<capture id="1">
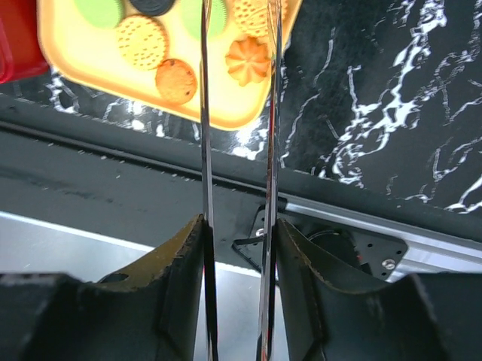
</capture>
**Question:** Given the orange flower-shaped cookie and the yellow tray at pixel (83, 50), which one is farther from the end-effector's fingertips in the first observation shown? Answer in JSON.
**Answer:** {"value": "yellow tray"}

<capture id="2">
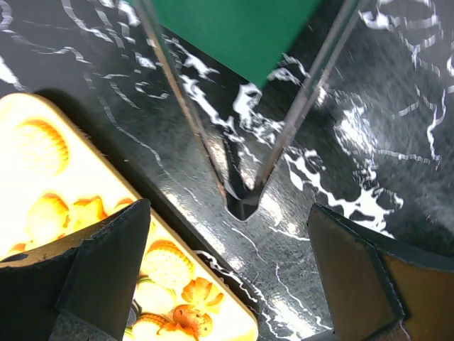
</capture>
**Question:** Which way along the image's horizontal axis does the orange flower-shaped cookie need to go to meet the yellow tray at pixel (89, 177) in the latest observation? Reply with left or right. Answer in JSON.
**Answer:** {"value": "left"}

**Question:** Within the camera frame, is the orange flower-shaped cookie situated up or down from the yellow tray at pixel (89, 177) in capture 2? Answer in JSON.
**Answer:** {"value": "down"}

